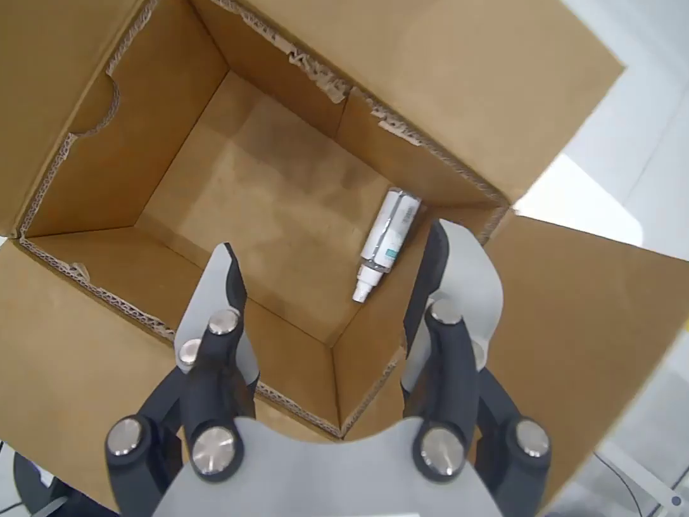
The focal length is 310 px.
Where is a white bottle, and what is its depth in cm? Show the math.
Location: (398, 210)
Edge pixels: (356, 301), (406, 193)
Size in pixels = √((406 - 356)² + (301 - 193)²) = 119 px
Real size ≈ 14.0 cm
Depth = focal length · real size / size in pixels = 310 · 14.0 / 119 = 36.5 cm
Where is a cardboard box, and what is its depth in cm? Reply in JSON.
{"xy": [142, 110], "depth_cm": 26.6}
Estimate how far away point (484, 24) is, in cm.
20.2
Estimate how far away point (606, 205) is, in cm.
41.8
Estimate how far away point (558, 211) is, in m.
0.412
